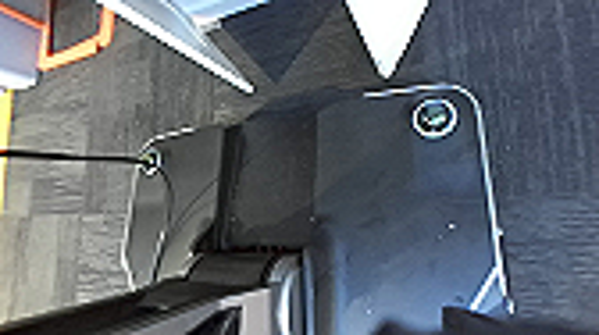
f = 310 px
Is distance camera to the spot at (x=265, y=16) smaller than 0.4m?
No.

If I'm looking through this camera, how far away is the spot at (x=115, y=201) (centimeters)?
Roughly 106.2cm.

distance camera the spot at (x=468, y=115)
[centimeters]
Roughly 41.0cm.

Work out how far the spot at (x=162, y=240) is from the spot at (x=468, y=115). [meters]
Roughly 0.559m.

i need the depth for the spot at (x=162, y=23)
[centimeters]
Roughly 58.7cm.

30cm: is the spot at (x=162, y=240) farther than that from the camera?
Yes.

